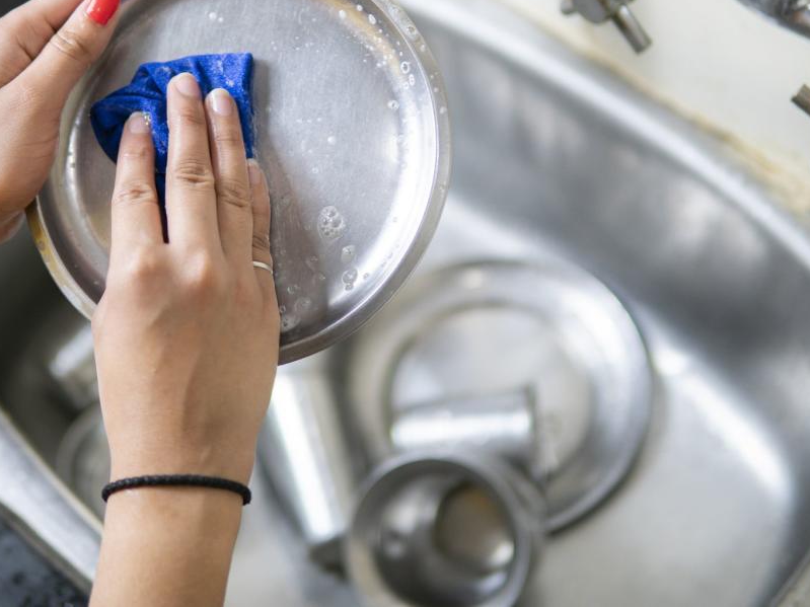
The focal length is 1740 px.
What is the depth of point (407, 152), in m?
0.83
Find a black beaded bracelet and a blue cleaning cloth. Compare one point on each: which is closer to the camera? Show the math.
Black beaded bracelet: pixel (176, 483), depth ≈ 72.2 cm
Blue cleaning cloth: pixel (155, 100), depth ≈ 82.6 cm
Comparison: 72.2 < 82.6
Answer: black beaded bracelet
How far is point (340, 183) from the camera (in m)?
0.83
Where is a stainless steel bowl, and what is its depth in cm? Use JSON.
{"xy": [301, 122], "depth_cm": 84.1}
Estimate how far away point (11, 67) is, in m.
0.84
